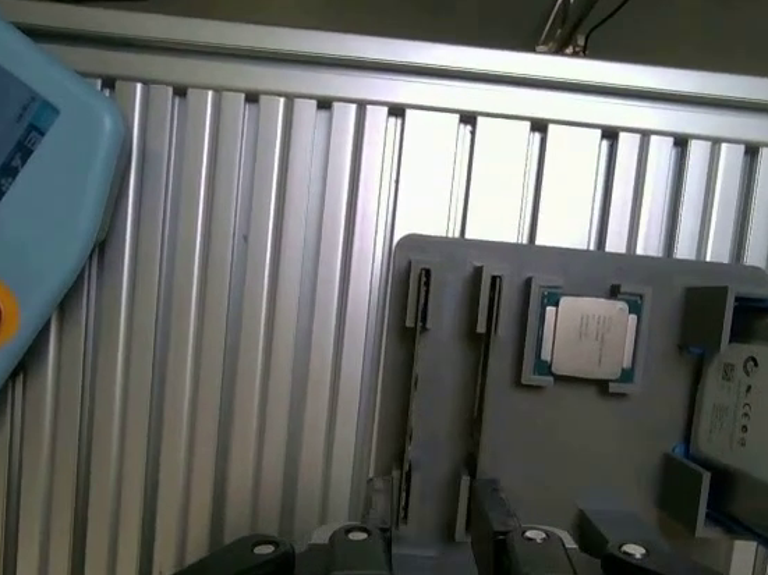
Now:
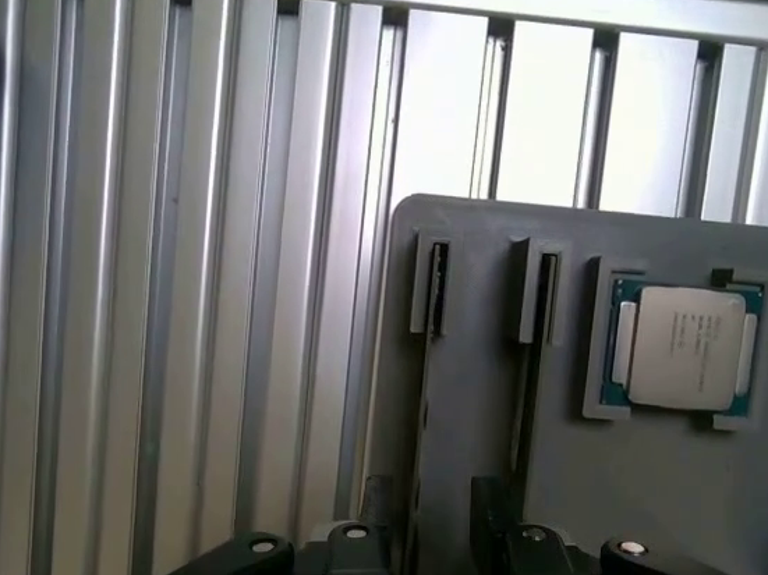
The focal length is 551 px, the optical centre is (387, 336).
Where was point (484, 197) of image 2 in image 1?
[456, 234]
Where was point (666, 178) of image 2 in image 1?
[581, 222]
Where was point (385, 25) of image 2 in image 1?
[389, 117]
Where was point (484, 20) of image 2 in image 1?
[456, 116]
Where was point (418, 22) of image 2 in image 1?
[412, 117]
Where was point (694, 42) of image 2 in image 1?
[598, 130]
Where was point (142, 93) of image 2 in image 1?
[224, 164]
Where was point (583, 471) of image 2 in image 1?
[523, 421]
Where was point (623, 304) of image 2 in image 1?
[548, 308]
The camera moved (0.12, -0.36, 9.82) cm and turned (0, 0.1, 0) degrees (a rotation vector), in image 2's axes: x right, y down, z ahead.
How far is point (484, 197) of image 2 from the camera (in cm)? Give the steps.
In image 1: (456, 234)
Lens distortion: small
Corrected for the turn = (456, 234) rotated by (0, -0.1, 0) degrees = (455, 234)
Disparity in y = 234 - 197 = 37 px
Pixels from centre = 234 - 336 = -102 px
Depth = (focal length · move down - pixels from centre · move ahead) / disparity = (551 · (-0.36) - (-102) · 9.82) / 37 = (-198.36 - (-1001.64)) / 37 = 803.28 / 37 = 21.7 cm
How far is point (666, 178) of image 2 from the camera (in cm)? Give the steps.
In image 1: (581, 222)
Lens distortion: small
Corrected for the turn = (581, 222) rotated by (0, -0.1, 0) degrees = (580, 222)
Disparity in x = 580 - 666 = -86 px
Pixels from centre = 580 - 387 = 193 px
Depth = (focal length · move right - pixels from centre · move ahead) / disparity = (551 · 0.12 - 193 · 9.82) / (-86) = (66.12 - 1895.26) / (-86) = -1829.14 / (-86) = 21.3 cm
